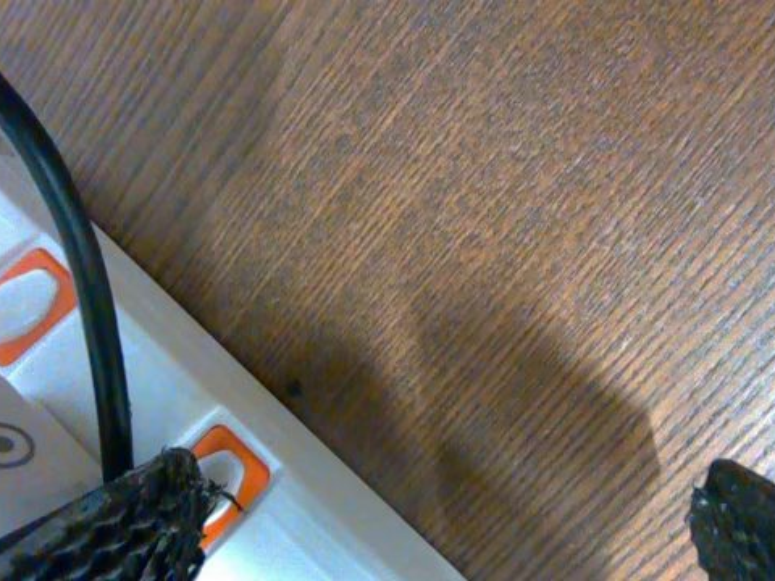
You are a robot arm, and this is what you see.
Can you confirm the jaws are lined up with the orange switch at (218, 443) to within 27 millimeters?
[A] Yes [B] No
[B] No
